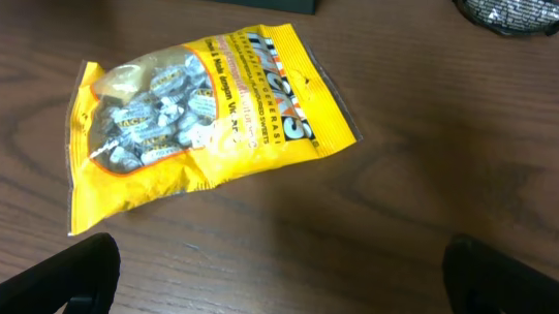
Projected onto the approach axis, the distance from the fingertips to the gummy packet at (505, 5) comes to 17.1 cm.
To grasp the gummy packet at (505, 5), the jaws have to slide right.
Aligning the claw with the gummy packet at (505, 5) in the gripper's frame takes 15.3 cm to the right and 5.9 cm up.
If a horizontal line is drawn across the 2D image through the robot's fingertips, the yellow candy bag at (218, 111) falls above it.
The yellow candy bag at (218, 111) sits 11.1 cm from the gripper's fingertips.
